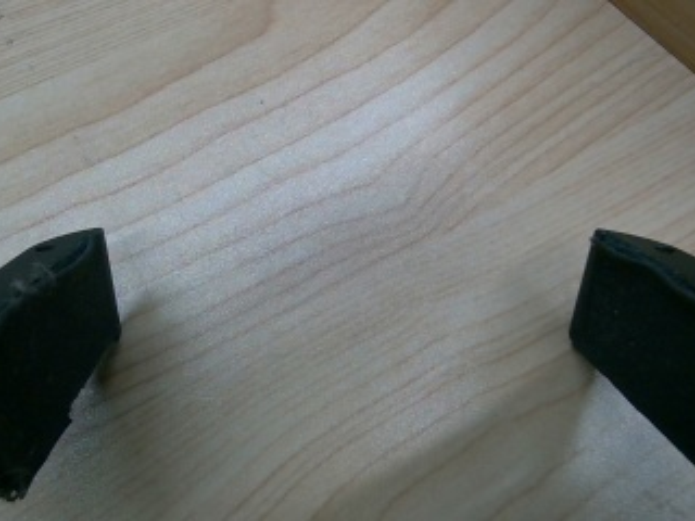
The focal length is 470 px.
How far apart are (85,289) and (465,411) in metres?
0.071

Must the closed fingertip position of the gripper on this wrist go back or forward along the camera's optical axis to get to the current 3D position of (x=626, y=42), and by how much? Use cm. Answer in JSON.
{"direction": "forward", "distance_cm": 1.8}

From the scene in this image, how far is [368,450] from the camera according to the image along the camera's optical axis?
8.7 centimetres

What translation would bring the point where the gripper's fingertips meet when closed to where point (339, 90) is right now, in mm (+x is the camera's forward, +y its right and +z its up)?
(5, -3, 44)

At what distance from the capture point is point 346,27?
12.6 cm

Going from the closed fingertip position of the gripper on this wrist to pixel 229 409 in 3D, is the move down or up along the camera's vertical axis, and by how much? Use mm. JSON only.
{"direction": "down", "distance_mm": 26}

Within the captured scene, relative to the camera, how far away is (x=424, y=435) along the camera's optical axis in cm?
8.9

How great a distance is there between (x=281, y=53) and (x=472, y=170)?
0.057 m

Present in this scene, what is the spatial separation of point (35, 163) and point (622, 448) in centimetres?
13.6

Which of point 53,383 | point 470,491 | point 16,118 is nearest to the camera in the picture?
point 53,383

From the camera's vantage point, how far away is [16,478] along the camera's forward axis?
5.6cm

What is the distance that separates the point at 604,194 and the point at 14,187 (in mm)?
134

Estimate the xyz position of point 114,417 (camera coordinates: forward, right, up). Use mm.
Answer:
(85, -44, -29)

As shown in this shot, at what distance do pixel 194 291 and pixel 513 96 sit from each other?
91 millimetres

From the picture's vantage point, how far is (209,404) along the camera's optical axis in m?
0.087

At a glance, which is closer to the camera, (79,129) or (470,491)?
(470,491)

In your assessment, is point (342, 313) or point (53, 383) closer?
point (53, 383)

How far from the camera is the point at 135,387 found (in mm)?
87

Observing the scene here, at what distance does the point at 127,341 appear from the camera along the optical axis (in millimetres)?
90

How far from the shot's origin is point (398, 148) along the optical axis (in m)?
0.112

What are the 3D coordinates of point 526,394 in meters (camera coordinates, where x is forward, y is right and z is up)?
(0.093, 0.034, -0.026)

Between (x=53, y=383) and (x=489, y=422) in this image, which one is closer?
(x=53, y=383)

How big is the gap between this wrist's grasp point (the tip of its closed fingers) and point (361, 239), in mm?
12

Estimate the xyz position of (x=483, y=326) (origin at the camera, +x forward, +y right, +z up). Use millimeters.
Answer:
(97, 27, -13)

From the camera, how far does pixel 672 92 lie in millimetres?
125

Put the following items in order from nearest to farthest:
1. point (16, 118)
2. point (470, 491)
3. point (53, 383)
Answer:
point (53, 383) → point (470, 491) → point (16, 118)

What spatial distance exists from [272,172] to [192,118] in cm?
2.5
